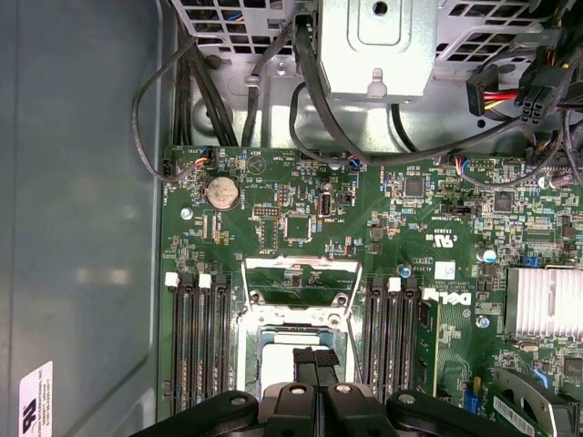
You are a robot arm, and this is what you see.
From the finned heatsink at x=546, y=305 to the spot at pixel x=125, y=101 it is 27.4 cm.
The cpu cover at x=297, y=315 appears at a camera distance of 22.5 cm.
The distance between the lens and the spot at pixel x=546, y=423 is 17.0 cm.
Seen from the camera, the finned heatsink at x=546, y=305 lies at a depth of 22.3 cm.
